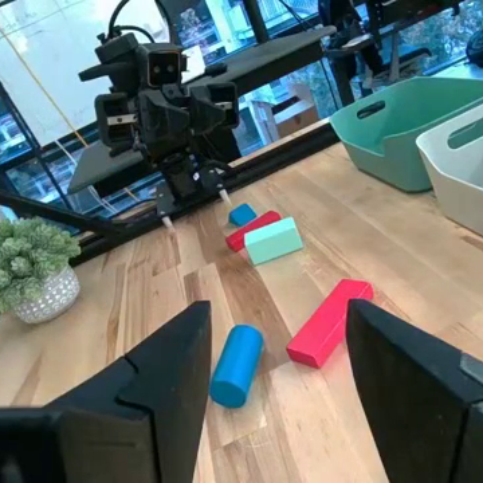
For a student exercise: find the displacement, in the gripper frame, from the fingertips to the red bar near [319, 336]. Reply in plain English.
It needs 1.9 in right, 5.2 in down and 7.9 in forward.
